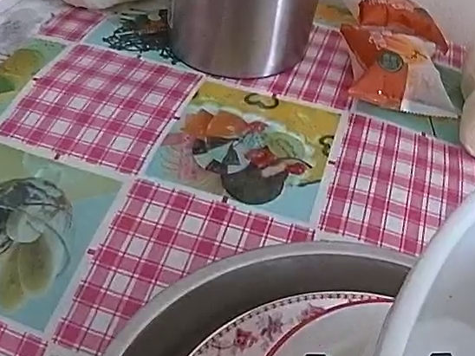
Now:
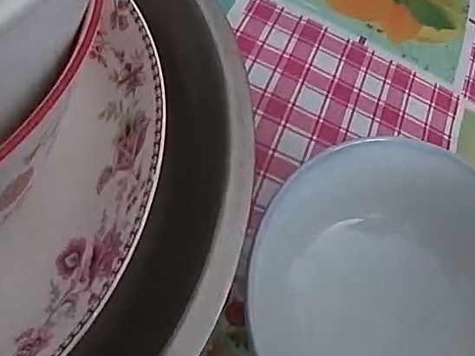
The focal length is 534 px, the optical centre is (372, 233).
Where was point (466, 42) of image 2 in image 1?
out of view
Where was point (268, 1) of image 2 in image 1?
out of view
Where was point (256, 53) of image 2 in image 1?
out of view
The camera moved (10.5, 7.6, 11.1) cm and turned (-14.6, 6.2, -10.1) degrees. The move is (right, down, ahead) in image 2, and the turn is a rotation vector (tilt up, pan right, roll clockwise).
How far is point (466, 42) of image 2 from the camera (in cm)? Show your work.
Match in image 1: out of view, so can't triangulate
Estimated depth ≈ 29.9 cm
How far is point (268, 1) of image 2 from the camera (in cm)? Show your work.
Match in image 1: out of view, so can't triangulate
Estimated depth ≈ 25.0 cm
